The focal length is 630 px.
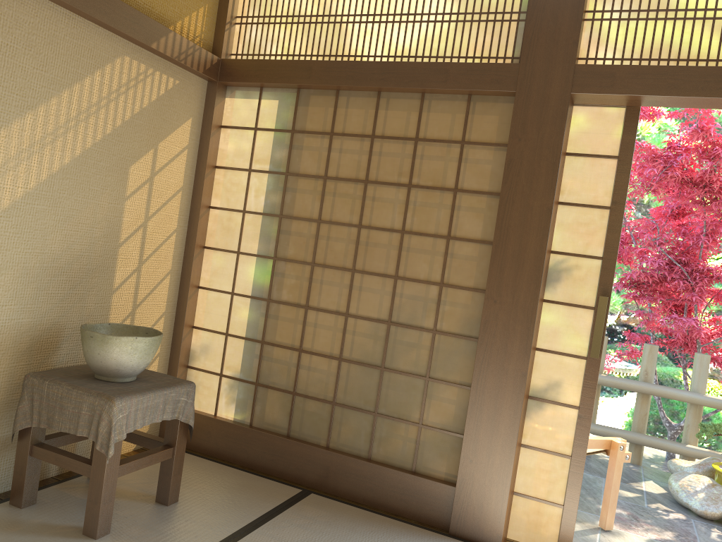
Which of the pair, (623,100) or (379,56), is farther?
(379,56)

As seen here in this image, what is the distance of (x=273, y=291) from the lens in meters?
3.68

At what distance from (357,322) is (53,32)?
202 cm

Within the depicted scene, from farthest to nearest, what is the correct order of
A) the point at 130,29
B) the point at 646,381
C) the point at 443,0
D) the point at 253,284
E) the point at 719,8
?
1. the point at 646,381
2. the point at 253,284
3. the point at 443,0
4. the point at 130,29
5. the point at 719,8

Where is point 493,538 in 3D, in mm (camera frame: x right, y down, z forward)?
(644, 1300, 3045)

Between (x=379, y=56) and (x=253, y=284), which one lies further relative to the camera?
(x=253, y=284)

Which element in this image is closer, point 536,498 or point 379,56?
point 536,498

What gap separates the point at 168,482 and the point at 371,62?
2.38 metres

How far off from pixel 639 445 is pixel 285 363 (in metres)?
3.42

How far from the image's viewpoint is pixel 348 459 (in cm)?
340

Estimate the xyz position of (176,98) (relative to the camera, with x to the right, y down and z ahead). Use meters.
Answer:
(-1.05, -0.98, 3.56)

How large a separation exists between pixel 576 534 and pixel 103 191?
10.6 feet

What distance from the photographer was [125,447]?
3592 millimetres

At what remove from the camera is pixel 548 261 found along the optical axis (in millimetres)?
3144

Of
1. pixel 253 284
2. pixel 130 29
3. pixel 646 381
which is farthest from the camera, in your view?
pixel 646 381

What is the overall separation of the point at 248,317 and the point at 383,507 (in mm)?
1325

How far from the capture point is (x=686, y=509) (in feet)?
14.3

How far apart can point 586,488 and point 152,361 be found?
10.3 ft

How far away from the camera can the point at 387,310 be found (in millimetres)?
3394

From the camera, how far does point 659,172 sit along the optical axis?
17.8ft

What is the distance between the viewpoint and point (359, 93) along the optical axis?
11.5 feet

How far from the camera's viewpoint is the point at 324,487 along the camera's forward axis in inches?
136

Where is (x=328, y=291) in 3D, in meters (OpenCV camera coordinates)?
(-0.19, 0.12, 3.54)
